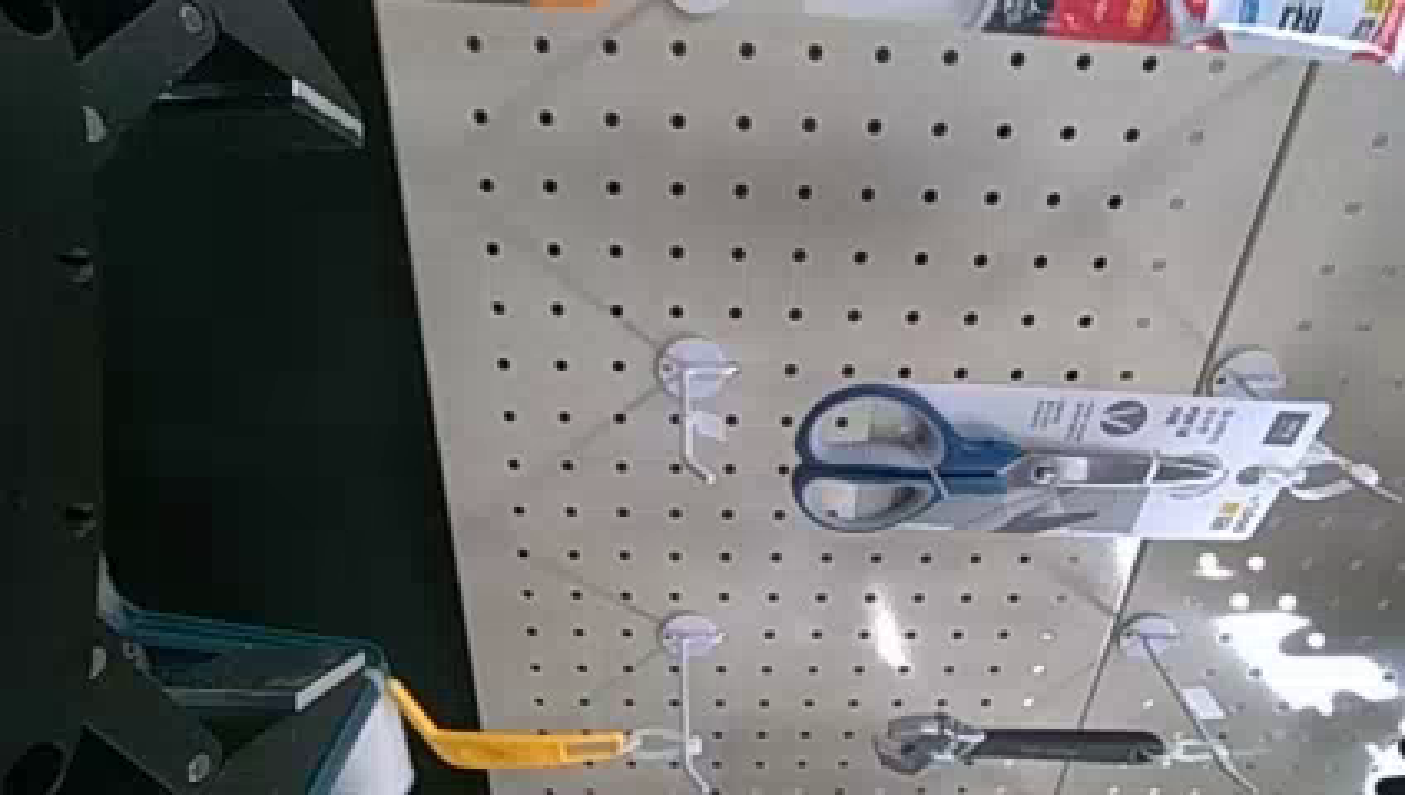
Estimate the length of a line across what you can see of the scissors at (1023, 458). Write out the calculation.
Actual span ≈ 16.1 cm
Opposite edges: (800, 458), (1197, 458)
Span in pixels = 1197 - 800 = 397 px
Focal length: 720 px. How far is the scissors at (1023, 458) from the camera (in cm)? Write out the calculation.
Distance from the camera = focal length × actual span / span in pixels = 720 × 16.1 / 397 = 29.2 cm
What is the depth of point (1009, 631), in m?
0.440
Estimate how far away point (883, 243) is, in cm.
33.7
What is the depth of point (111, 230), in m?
0.343
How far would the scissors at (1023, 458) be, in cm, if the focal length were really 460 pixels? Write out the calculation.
Distance from the camera = focal length × actual span / span in pixels = 460 × 16.1 / 397 = 18.7 cm
